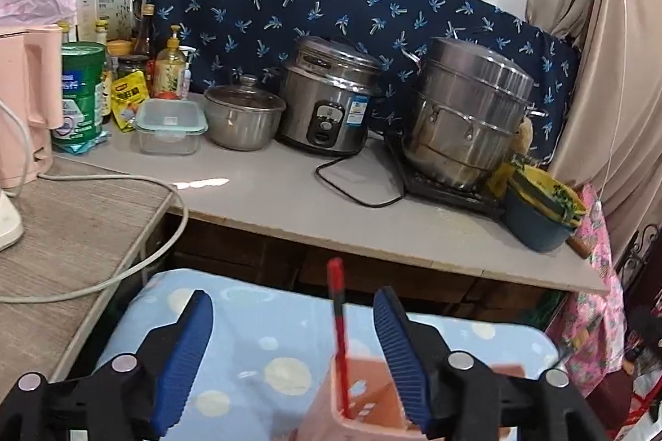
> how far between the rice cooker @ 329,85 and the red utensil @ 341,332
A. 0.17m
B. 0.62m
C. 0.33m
B. 0.62m
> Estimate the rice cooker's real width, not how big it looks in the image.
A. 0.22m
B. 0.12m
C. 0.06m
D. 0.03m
A. 0.22m
